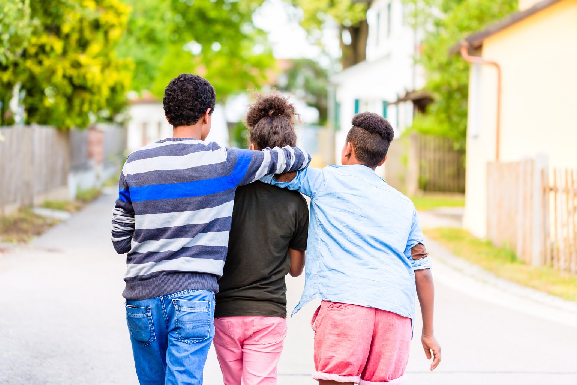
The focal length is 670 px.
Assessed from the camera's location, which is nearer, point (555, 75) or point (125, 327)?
point (125, 327)

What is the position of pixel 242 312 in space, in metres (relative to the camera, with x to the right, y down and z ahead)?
(-0.19, 0.50, 2.81)

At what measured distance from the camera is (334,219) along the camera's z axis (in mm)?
2822

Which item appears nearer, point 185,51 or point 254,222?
point 254,222

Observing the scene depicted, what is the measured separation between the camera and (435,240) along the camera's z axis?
11766 millimetres

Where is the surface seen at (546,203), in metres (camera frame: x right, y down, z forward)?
(3.31, 0.14, 8.61)

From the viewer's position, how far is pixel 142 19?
23.8 metres

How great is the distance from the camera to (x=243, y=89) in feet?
131

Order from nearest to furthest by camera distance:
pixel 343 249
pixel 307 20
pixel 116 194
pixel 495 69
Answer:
pixel 343 249
pixel 495 69
pixel 116 194
pixel 307 20

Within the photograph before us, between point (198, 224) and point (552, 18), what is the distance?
917 cm

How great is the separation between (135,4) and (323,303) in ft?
80.8

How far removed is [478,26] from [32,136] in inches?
407

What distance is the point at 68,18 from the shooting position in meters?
12.6

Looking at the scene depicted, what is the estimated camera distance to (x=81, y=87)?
1345cm

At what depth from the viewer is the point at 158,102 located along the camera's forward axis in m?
53.1

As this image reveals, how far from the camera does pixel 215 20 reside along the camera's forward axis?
2300 centimetres

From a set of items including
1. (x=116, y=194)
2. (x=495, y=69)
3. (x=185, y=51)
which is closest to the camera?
(x=495, y=69)

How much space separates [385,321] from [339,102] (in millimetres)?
30315

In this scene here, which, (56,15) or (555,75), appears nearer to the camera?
(555,75)

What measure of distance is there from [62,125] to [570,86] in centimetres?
1029

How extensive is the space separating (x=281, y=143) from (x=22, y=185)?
33.3 ft

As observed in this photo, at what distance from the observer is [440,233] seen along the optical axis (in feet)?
40.1

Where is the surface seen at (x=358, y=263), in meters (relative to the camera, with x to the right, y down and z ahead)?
(0.29, 0.29, 2.79)
